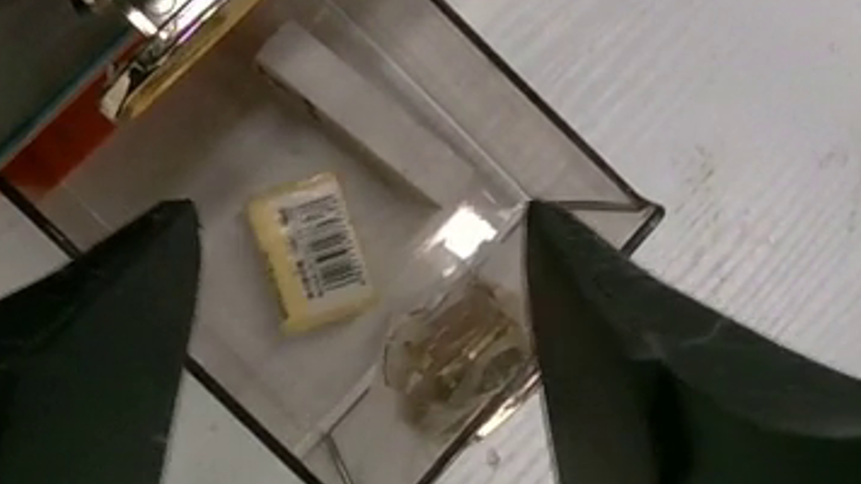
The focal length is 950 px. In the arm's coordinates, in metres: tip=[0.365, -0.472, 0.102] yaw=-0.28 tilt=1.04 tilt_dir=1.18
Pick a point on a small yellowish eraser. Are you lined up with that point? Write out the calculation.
Small yellowish eraser: at (301, 223)
Spot straight below the gripper: (308, 232)
Gap right in the image ≈ -0.002 m
Gap up in the image ≈ 0.002 m
Image right, in the arm's axes = (cos(yaw), sin(yaw)) = (cos(-0.28), sin(-0.28)) = (0.961, -0.276)
Image up, in the arm's axes = (-sin(yaw), cos(yaw)) = (0.276, 0.961)
Move = gap right · image right + gap up · image up = -0.002 · (0.961, -0.276) + 0.002 · (0.276, 0.961) = (-0.001, 0.002) m
New position = tip + move = (0.365, -0.472) + (-0.001, 0.002) = (0.364, -0.470) m
Length of the move = √((-0.001)² + 0.002²) = 0.002 m
Lined up (within 0.02 m)? 0.002 < 0.02, so yes
